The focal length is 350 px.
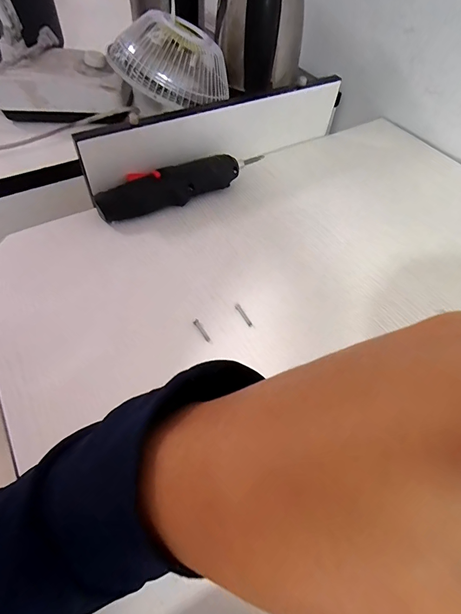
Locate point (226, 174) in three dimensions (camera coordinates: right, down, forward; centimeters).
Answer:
(-0.5, -18.1, 48.2)

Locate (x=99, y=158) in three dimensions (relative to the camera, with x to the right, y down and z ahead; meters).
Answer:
(-0.154, -0.176, 0.415)

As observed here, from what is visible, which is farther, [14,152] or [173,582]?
[14,152]

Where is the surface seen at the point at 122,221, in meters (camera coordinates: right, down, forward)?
(-0.139, -0.109, 0.452)

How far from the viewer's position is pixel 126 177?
0.45m

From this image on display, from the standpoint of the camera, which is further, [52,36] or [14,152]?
[52,36]

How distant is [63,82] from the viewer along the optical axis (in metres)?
0.54

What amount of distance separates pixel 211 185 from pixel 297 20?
347 mm

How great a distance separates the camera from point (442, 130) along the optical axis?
0.58m

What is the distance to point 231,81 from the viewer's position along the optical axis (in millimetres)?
616

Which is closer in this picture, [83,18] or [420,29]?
[420,29]

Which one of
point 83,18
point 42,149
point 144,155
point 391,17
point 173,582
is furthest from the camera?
point 83,18

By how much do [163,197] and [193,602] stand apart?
1.342ft

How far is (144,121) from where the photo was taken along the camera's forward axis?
1.379 feet

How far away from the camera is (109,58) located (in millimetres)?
528

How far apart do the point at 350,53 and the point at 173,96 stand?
0.37 meters

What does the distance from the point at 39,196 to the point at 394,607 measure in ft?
2.02

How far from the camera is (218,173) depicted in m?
0.47

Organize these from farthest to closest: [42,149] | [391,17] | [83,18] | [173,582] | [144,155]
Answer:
[83,18] > [391,17] > [42,149] > [144,155] > [173,582]

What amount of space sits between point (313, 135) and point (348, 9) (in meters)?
0.26

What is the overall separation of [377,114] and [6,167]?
649 mm

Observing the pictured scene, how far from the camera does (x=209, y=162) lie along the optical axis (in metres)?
0.47

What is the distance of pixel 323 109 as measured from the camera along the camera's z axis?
1.801ft
